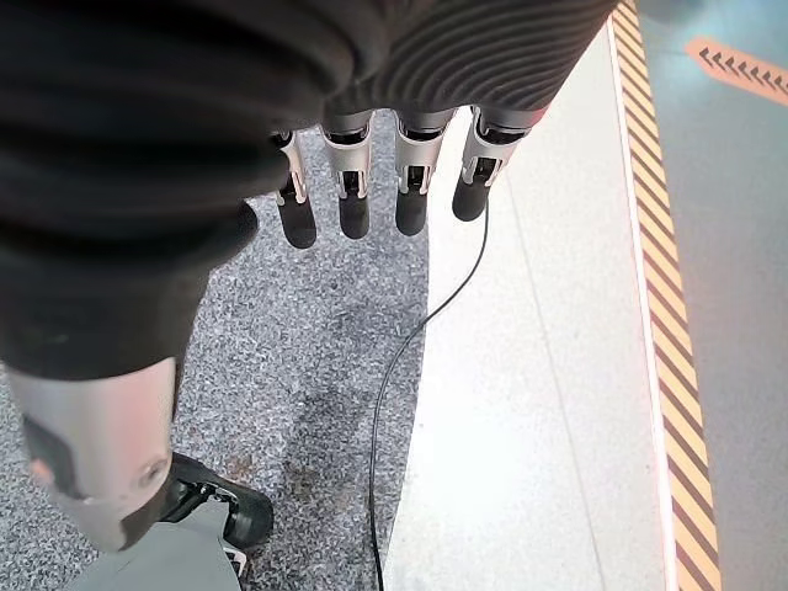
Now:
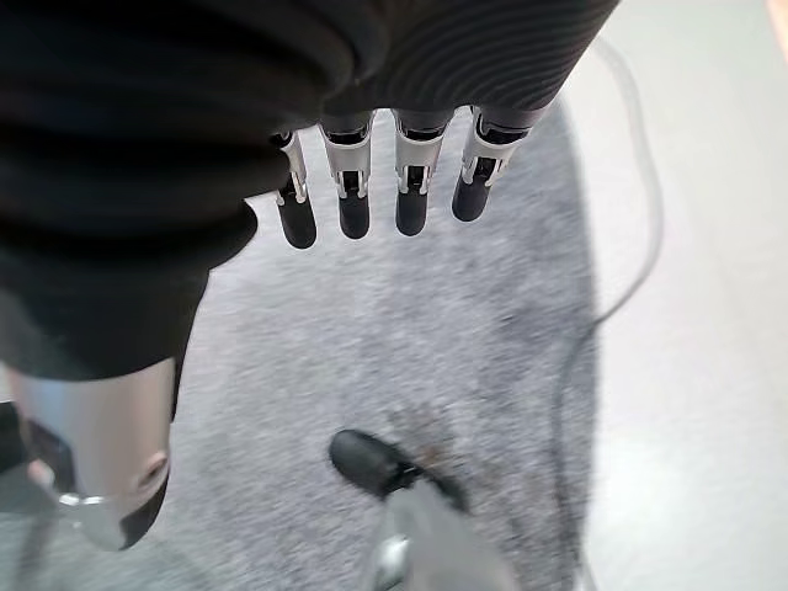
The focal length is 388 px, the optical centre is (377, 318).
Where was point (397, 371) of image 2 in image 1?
[206, 369]
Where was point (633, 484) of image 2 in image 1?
[438, 481]
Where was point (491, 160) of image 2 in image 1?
on the gripper
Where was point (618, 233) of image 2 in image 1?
[450, 237]
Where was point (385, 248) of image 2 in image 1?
hidden
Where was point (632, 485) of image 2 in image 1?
[437, 482]
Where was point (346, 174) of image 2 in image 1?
on the gripper
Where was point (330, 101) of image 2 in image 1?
on the gripper
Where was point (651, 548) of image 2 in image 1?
[449, 543]
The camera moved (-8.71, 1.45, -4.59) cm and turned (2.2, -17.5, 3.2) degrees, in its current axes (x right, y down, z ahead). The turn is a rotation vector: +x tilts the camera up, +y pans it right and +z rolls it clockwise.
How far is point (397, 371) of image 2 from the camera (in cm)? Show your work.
Same point in image 1: (206, 369)
Lens distortion: small
Corrected for the turn = (206, 369) rotated by (-2.2, 17.5, -3.2) degrees = (337, 385)
Shift in x = 337 − 397 = -60 px
Pixels from centre = 337 − 377 = -40 px
Depth = (focal length × move right − pixels from centre × move ahead) / shift = (388 × (-8.71) − (-40) × (-4.59)) / (-60) = (-3379.48 − 183.6) / (-60) = -3563.08 / (-60) = 59.4 cm
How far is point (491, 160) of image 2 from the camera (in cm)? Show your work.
Same point in image 1: it moves with the camera, so can't triangulate
Estimated depth ≈ 14.8 cm
